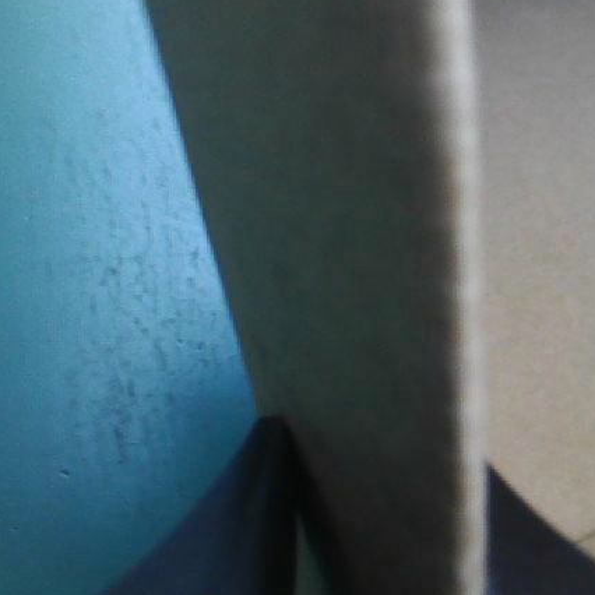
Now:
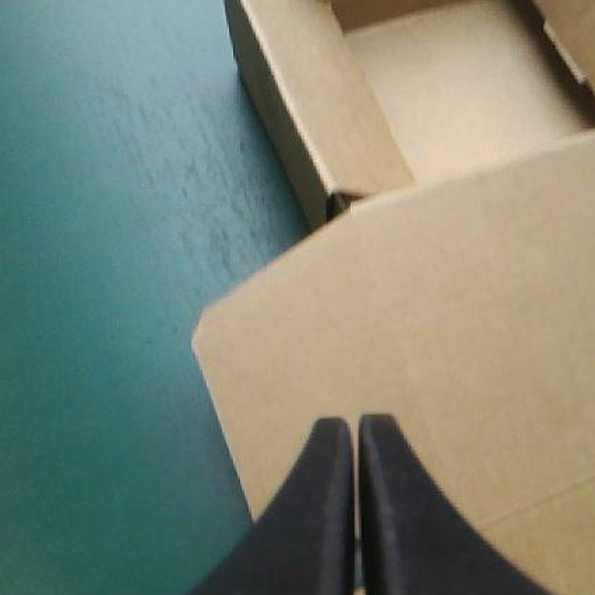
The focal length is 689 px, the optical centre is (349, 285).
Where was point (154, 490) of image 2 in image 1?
out of view
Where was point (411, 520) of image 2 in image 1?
on the gripper
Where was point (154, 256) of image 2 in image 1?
[18, 393]
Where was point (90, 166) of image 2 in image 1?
out of view
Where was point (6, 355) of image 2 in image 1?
out of view
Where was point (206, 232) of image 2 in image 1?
[104, 374]
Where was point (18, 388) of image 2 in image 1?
out of view
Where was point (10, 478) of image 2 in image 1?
out of view
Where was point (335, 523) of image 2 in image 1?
on the gripper
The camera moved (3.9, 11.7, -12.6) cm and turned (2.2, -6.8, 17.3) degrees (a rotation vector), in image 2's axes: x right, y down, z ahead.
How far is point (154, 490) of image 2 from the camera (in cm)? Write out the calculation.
In image 1: out of view, so can't triangulate
Estimated depth ≈ 39.6 cm
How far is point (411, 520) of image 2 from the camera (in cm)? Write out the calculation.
In image 1: it moves with the camera, so can't triangulate
Estimated depth ≈ 8.3 cm
